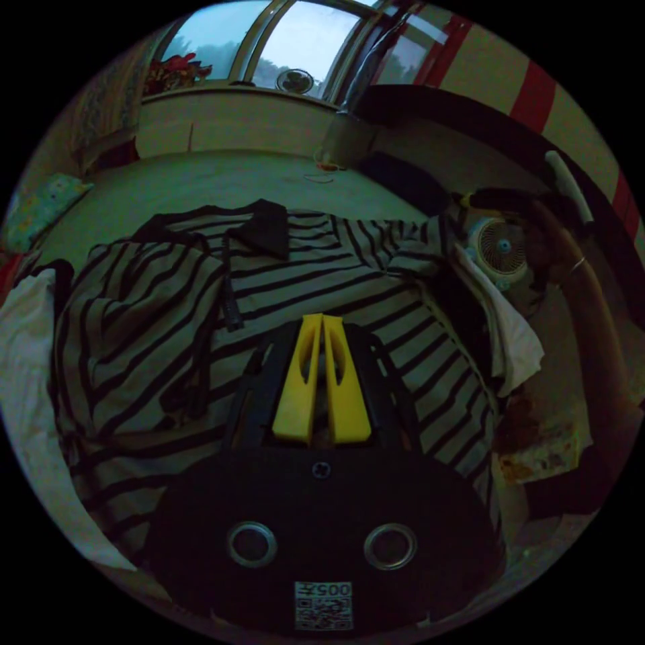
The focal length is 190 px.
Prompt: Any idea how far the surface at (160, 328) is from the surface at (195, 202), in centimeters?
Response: about 53.0 centimetres

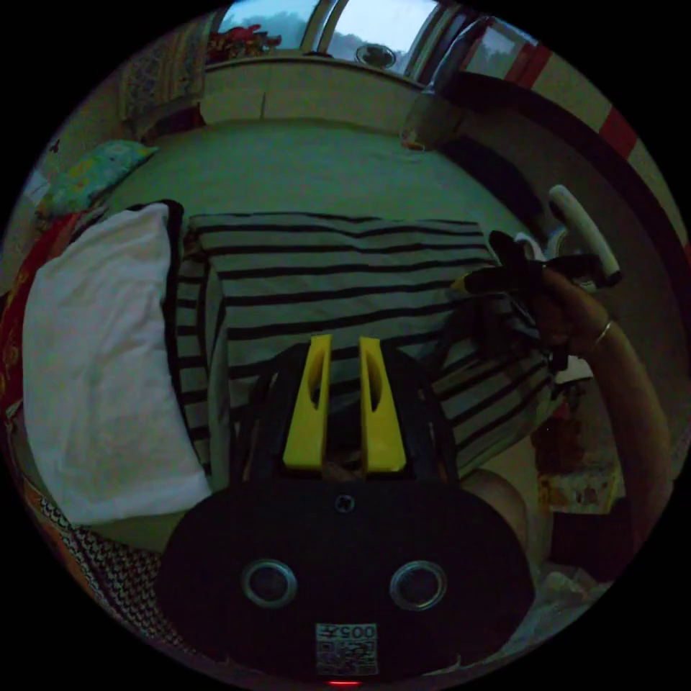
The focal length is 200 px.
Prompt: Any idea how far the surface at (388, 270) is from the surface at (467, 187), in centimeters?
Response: about 114.7 centimetres

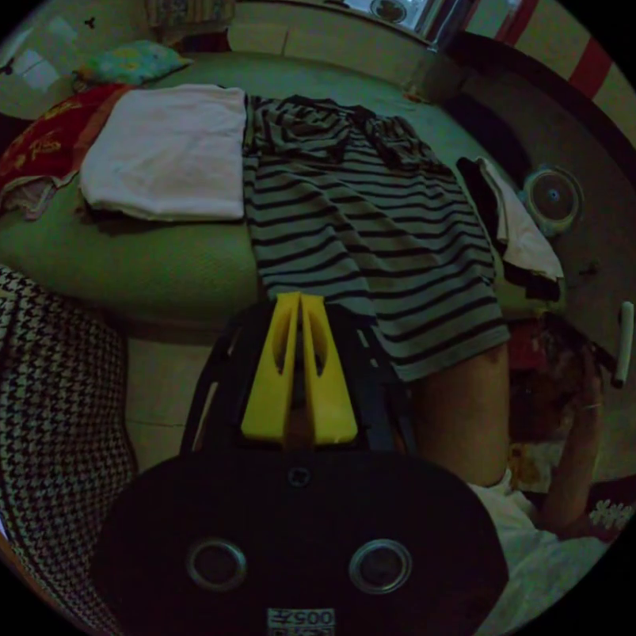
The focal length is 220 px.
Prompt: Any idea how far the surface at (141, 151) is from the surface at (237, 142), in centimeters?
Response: about 25.3 centimetres

